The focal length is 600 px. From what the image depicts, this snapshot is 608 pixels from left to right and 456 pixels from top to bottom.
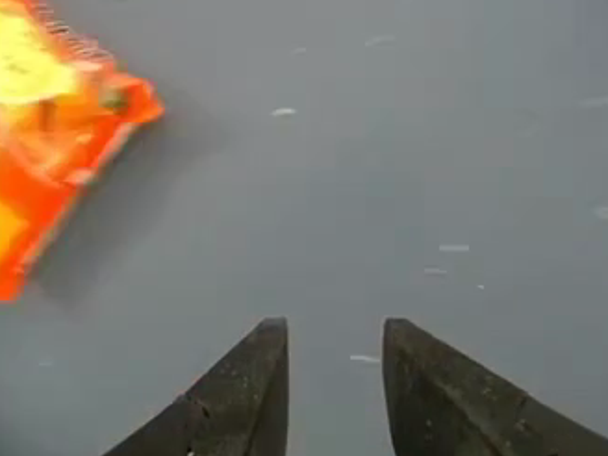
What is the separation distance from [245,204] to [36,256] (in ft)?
0.319

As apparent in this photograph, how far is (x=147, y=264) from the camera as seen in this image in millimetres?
257

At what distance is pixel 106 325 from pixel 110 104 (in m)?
0.094

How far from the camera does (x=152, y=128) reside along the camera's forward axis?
25.8 centimetres

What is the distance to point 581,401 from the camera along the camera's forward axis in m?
0.230

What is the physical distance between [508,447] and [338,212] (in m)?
0.185

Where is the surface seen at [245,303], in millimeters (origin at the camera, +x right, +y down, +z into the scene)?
(-25, 31, 250)

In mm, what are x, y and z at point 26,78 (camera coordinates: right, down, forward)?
(-112, -60, 238)

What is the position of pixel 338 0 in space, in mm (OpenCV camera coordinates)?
(14, -93, 249)

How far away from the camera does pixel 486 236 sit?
23.7cm

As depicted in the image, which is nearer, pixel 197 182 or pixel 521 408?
pixel 521 408

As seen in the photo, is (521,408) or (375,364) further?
(375,364)

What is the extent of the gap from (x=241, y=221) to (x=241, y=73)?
0.205ft

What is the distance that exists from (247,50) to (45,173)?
0.321 ft

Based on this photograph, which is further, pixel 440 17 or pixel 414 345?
pixel 440 17

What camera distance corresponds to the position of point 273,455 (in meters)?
0.083

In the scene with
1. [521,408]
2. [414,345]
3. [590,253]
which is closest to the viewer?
[521,408]

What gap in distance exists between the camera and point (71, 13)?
266 millimetres

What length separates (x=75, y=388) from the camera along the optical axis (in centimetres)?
25.9

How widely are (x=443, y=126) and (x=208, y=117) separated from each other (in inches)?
3.83

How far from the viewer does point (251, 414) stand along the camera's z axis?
6.9 cm

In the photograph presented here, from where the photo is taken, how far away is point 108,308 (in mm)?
258

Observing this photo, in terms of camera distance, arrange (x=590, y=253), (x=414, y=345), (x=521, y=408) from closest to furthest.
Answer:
(x=521, y=408), (x=414, y=345), (x=590, y=253)
